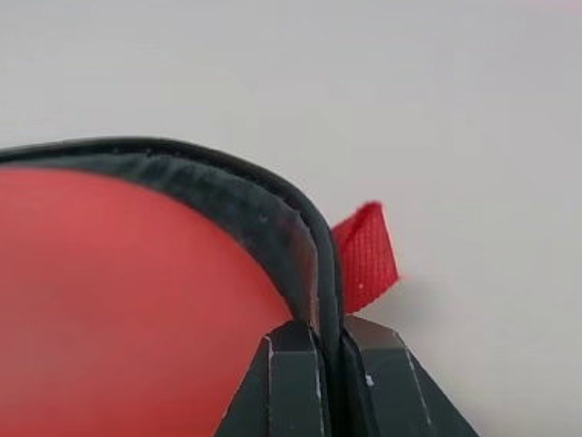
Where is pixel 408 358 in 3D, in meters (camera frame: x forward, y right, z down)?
(0.077, 0.015, 0.018)

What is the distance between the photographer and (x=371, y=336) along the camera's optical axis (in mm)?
82

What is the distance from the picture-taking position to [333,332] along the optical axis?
87mm

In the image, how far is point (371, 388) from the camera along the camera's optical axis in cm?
7.1

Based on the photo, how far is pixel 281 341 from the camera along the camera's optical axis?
0.081m

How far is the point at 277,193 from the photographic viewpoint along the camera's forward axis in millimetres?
137

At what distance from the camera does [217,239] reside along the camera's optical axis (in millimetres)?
139

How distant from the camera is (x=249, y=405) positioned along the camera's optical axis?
2.78 inches

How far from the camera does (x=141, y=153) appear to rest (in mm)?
167

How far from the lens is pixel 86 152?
174 millimetres

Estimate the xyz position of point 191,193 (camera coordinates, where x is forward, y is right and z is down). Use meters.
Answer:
(0.152, -0.025, -0.006)

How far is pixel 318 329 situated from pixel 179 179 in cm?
8.0

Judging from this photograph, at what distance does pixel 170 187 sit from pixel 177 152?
0.012 metres

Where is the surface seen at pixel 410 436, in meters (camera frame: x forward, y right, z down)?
(0.065, 0.013, 0.024)

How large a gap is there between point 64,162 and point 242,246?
2.72 inches
